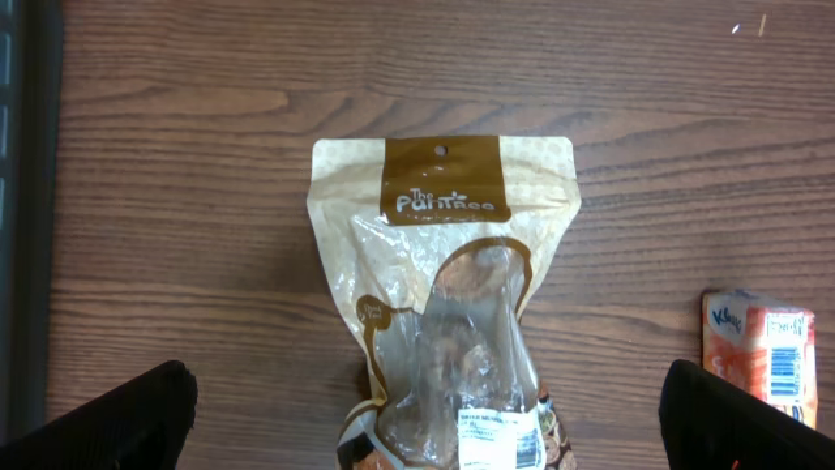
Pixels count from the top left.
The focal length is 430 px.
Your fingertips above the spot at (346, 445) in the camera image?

yes

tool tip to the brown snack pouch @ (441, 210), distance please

approximately 14.1 centimetres

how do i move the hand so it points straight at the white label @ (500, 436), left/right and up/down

4.5 centimetres right; 12.7 centimetres down

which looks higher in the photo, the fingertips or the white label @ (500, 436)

the fingertips

